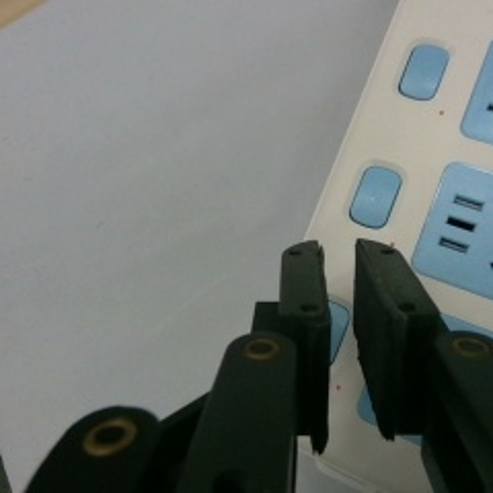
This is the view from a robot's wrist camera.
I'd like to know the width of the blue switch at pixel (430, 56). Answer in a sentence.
A gripper closing on the blue switch at pixel (430, 56) needs an opening of about 11mm.
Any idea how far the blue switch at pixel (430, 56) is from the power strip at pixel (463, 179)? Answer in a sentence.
The 3D distance between the blue switch at pixel (430, 56) and the power strip at pixel (463, 179) comes to 41mm.
